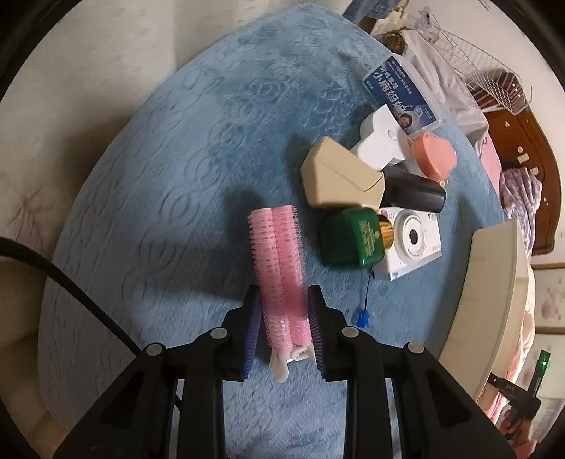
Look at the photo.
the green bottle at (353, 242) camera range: 12 centimetres
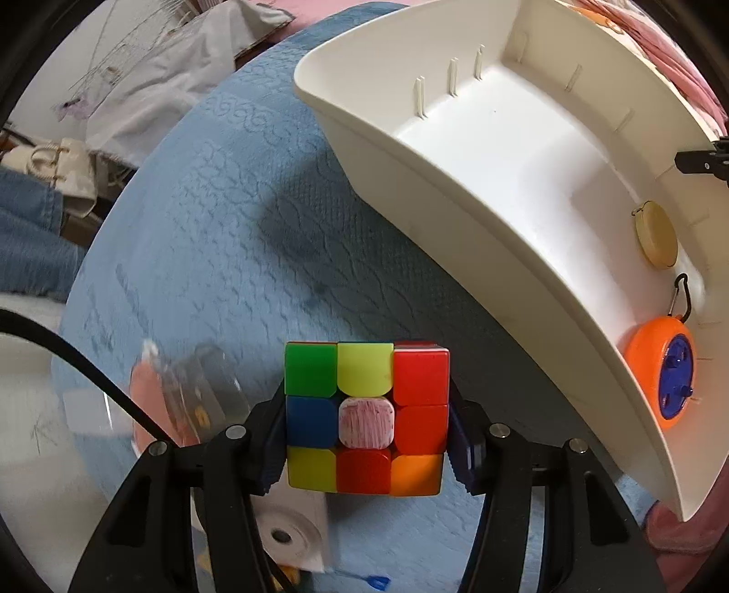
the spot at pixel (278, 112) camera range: 17 centimetres
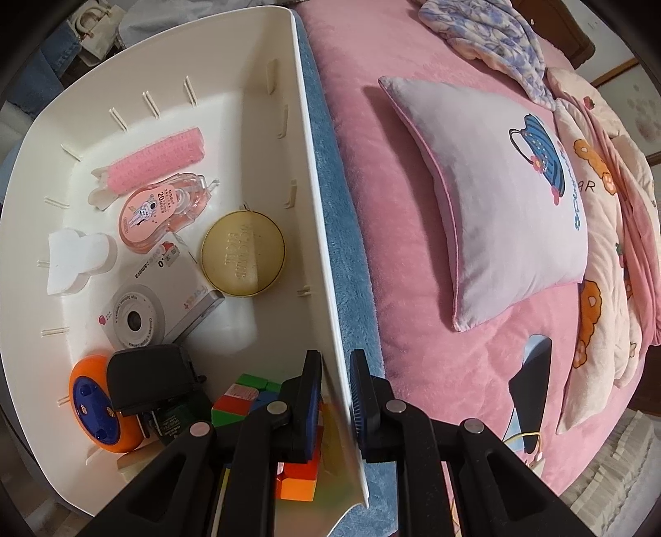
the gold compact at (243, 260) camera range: 14 centimetres
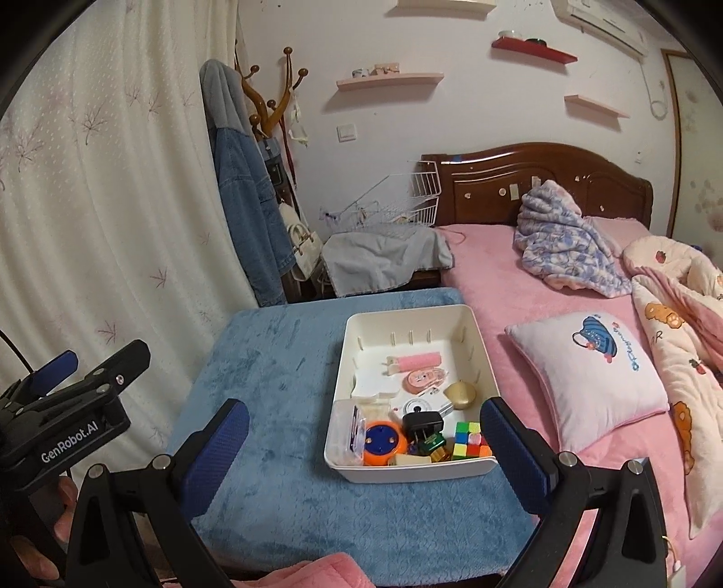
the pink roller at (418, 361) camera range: 52 centimetres
